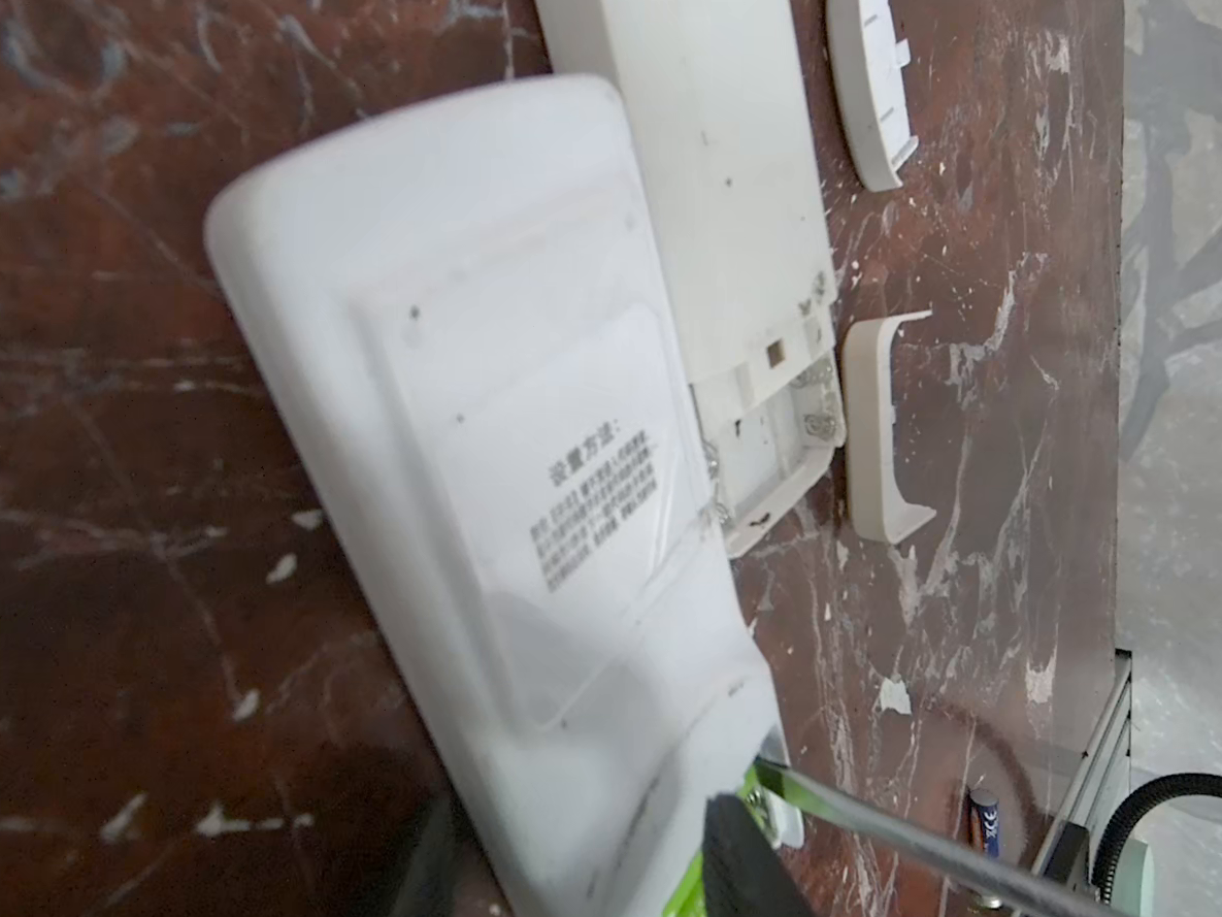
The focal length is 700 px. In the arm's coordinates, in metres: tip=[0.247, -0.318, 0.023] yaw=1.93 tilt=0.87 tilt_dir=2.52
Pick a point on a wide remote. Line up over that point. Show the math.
Wide remote: at (499, 424)
Spot straight below the gripper: (569, 842)
Offset right in the picture ≈ -0.015 m
Offset up in the picture ≈ 0.053 m
Picture right, in the arm's axes = (cos(yaw), sin(yaw)) = (cos(1.93), sin(1.93)) = (-0.352, 0.936)
Picture up, in the arm's axes = (-sin(yaw), cos(yaw)) = (-0.936, -0.352)
Move = offset right × picture right + offset up × picture up = -0.015 × (-0.352, 0.936) + 0.053 × (-0.936, -0.352) = (-0.044, -0.033) m
Goal = tip + move = (0.247, -0.318) + (-0.044, -0.033) = (0.203, -0.351) m
Distance to move = √((-0.044)² + (-0.033)²) = 0.055 m
Lined up to begin with (within 0.02 m)? 0.055 ≥ 0.02, so no
